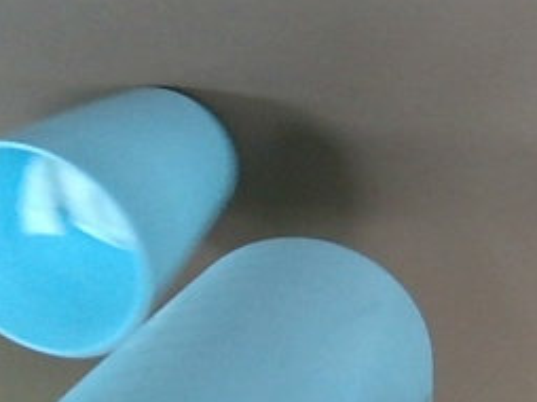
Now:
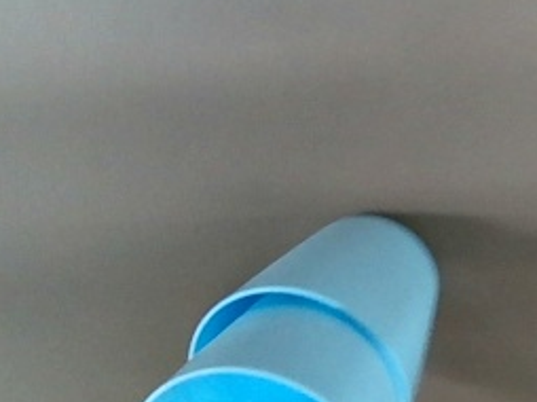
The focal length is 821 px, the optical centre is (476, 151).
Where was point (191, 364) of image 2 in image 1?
moved
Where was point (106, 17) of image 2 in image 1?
out of view
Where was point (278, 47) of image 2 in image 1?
out of view
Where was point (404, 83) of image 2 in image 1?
out of view
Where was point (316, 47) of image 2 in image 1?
out of view
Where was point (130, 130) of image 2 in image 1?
out of view
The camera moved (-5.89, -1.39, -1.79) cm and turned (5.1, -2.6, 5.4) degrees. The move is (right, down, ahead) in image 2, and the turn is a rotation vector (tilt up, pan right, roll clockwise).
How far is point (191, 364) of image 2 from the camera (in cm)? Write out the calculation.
Match in image 1: it moved, so can't triangulate
Depth ≈ 22.4 cm
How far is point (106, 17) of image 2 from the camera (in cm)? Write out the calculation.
Match in image 1: out of view, so can't triangulate
Depth ≈ 32.5 cm
